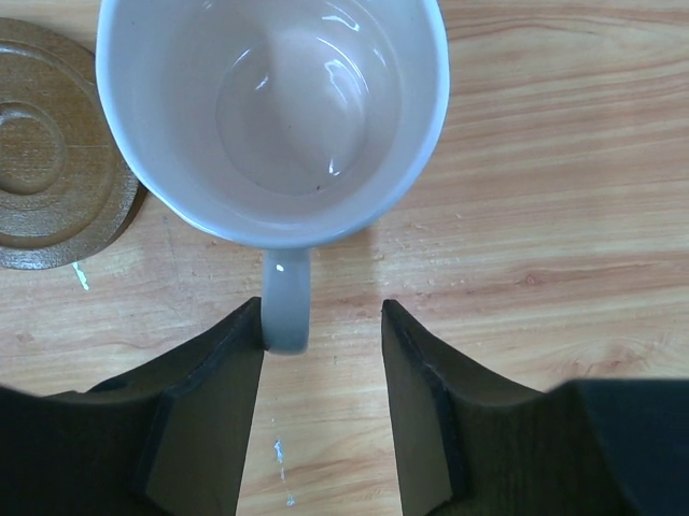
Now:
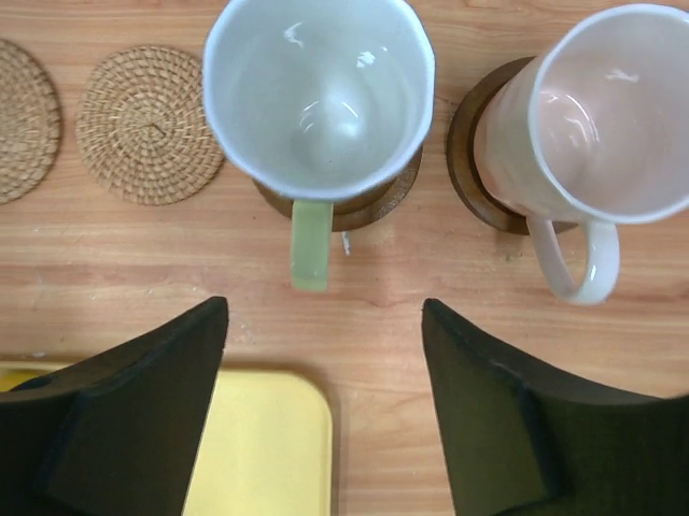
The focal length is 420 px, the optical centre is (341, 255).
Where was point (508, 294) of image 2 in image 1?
hidden
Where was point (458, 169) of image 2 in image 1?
hidden
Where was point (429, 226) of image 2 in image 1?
[182, 240]
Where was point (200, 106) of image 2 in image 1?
out of view
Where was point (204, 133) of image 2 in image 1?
out of view
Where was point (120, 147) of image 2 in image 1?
out of view
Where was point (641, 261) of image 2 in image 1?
[465, 247]
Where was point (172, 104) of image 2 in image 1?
out of view
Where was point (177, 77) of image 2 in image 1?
out of view
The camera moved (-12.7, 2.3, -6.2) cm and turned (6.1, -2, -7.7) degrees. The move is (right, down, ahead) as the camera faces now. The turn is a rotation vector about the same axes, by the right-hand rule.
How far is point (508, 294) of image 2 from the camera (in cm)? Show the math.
In image 1: hidden, so can't triangulate
Depth ≈ 27.4 cm
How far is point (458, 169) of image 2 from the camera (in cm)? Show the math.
In image 1: hidden, so can't triangulate
Depth ≈ 25.8 cm
